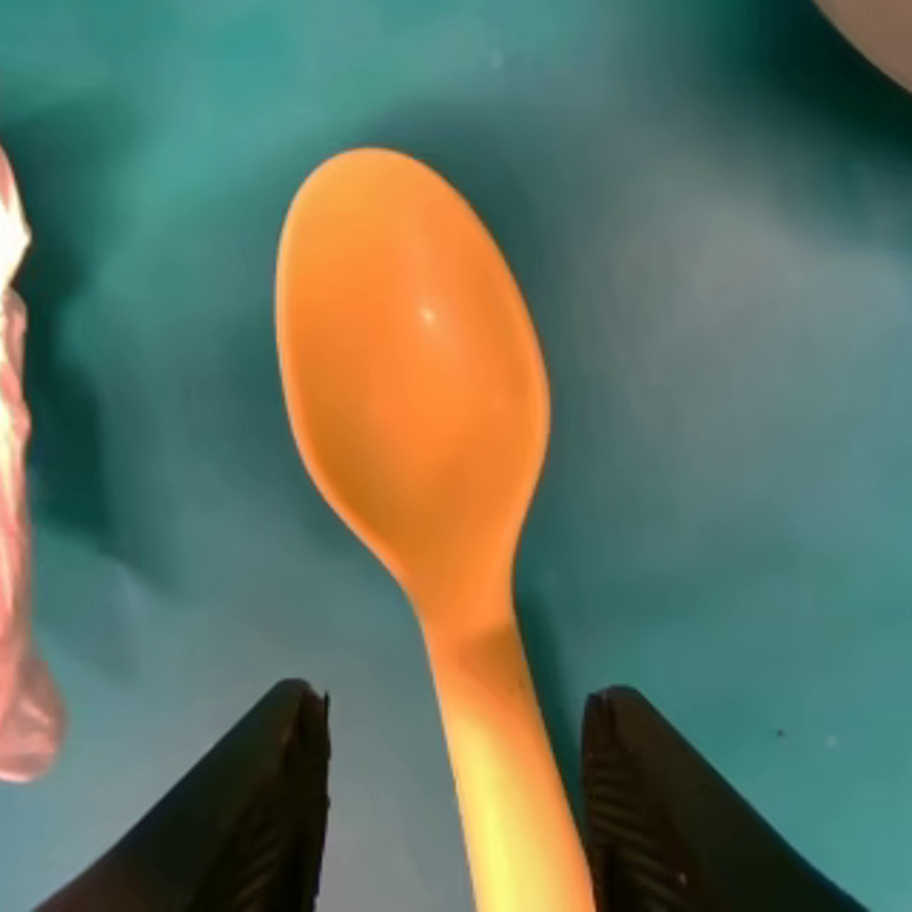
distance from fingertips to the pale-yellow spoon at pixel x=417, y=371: 0.043 meters.
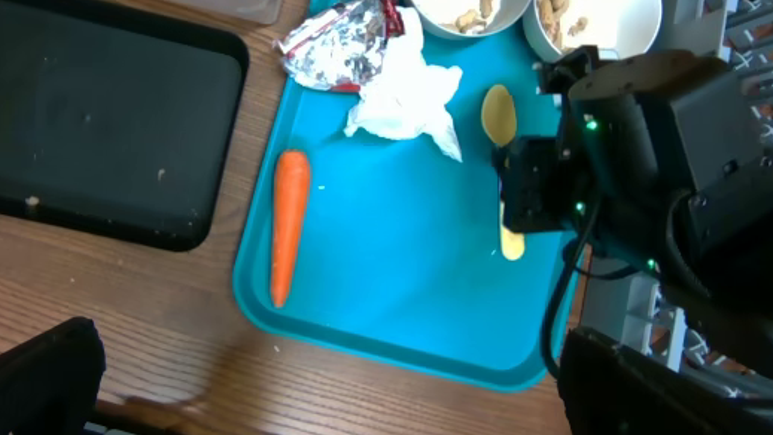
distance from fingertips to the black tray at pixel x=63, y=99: 0.412 meters.
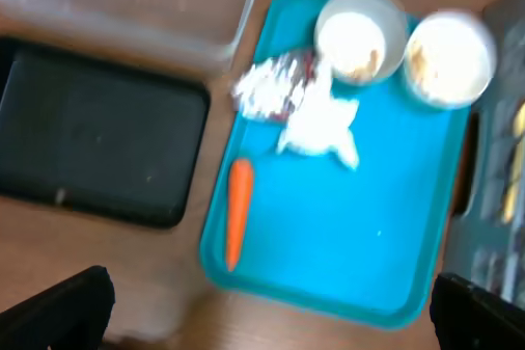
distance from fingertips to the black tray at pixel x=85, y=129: 0.411 meters.
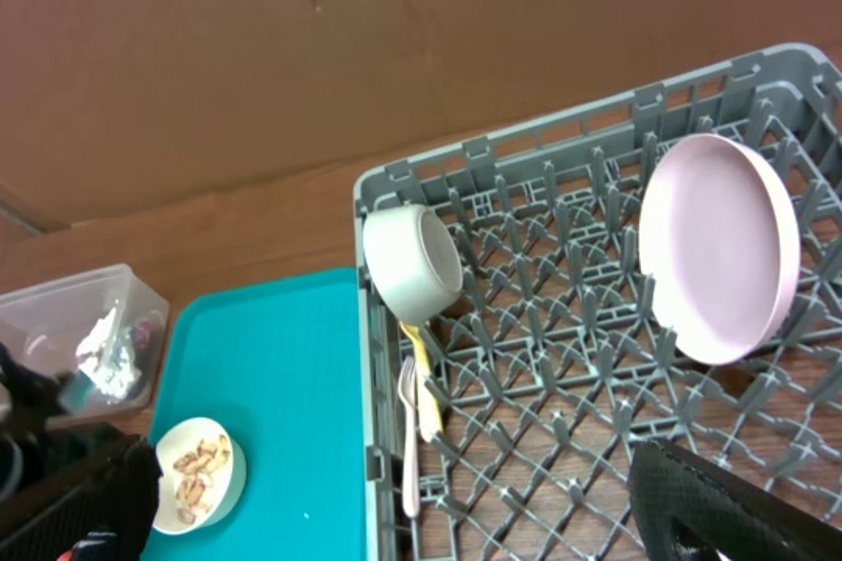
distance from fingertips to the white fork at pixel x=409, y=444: 0.424 meters.
